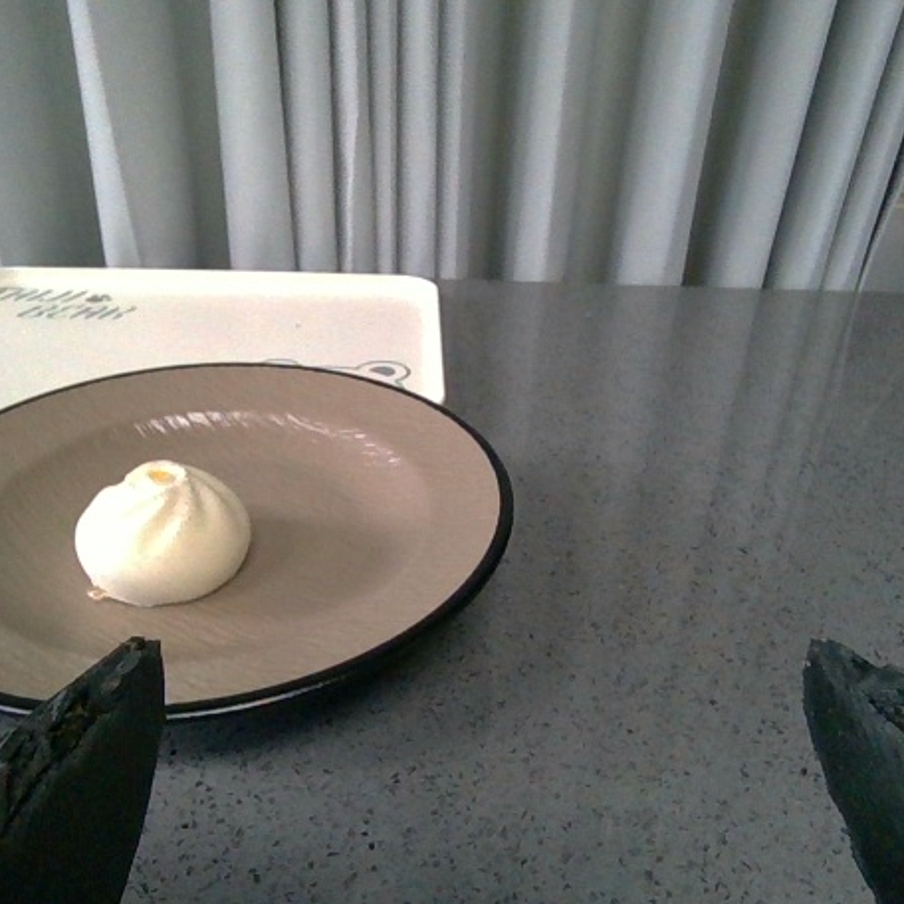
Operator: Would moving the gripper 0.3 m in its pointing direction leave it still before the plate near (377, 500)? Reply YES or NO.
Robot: NO.
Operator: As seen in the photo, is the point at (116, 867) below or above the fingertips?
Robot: Below.
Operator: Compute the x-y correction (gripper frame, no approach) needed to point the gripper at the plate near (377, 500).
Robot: 0.019 m to the left, 0.097 m down.
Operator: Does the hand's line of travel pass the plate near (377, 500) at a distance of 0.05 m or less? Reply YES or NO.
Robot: NO.
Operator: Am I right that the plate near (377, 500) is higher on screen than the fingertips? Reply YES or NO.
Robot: YES.
